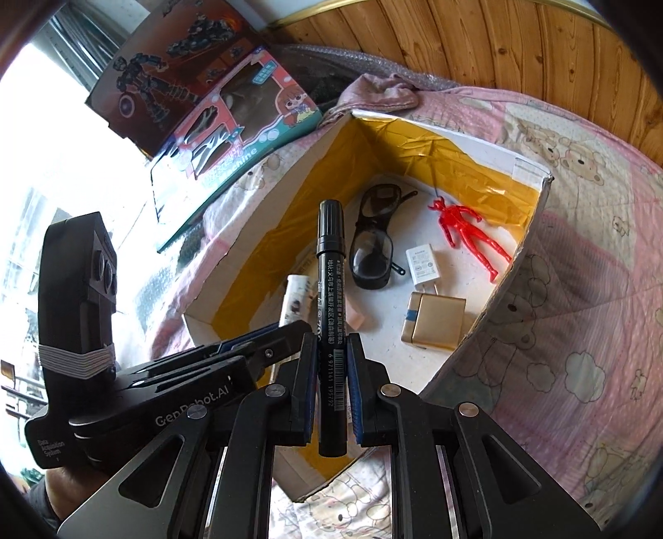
So how far away from us is the marker at (332,290) in this picture?
(1) 12.4 centimetres (2) 17.5 centimetres
-> 1
The spot at pixel (424,380) is how far from the camera?
(1) 38.9 centimetres (2) 66.2 centimetres (3) 22.8 centimetres
-> 3
How far from the spot at pixel (311,111) is the marker at (332,290)?
(1) 39.4 centimetres (2) 68.4 centimetres (3) 22.7 centimetres
-> 1
How much distance separates the camera from the spot at pixel (311,111)?
(1) 57.5 centimetres (2) 38.3 centimetres (3) 17.1 centimetres (4) 25.6 centimetres
-> 2
Would the spot at pixel (397,168) be farther from the viewpoint than the spot at pixel (256,219)?
(1) Yes (2) No
-> 1
Is the spot at pixel (343,81) more in the foreground than the spot at pixel (350,165)?
(1) Yes (2) No
-> 2
